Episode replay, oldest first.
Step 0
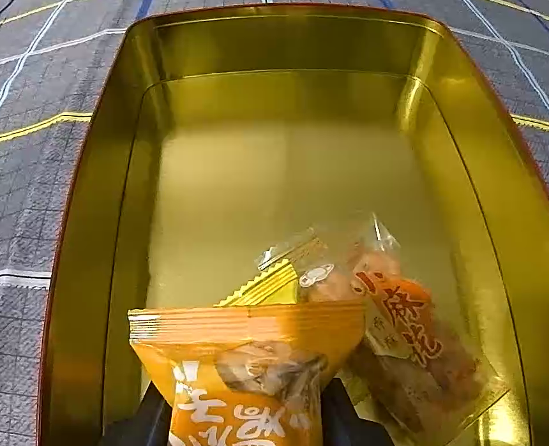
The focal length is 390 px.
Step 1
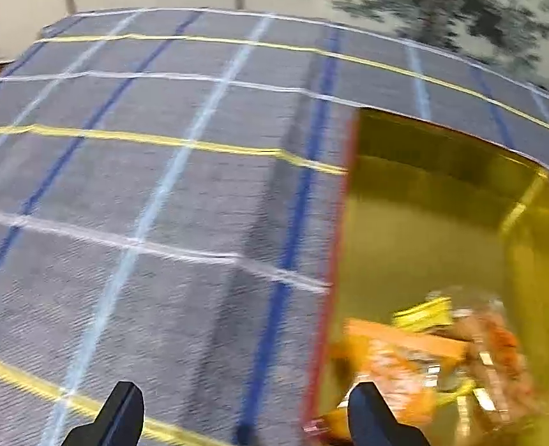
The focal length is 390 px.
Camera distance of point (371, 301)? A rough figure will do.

23 centimetres

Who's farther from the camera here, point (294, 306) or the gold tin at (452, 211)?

the gold tin at (452, 211)

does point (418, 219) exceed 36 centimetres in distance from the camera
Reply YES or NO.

NO

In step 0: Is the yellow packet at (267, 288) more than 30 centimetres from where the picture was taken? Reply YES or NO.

NO

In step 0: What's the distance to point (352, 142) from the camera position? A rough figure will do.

20 centimetres

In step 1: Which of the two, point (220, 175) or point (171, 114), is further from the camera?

point (171, 114)

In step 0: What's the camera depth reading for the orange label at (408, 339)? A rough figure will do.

12 centimetres

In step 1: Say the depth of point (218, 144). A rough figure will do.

32 centimetres

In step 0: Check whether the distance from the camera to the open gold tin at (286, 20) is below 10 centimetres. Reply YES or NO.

NO

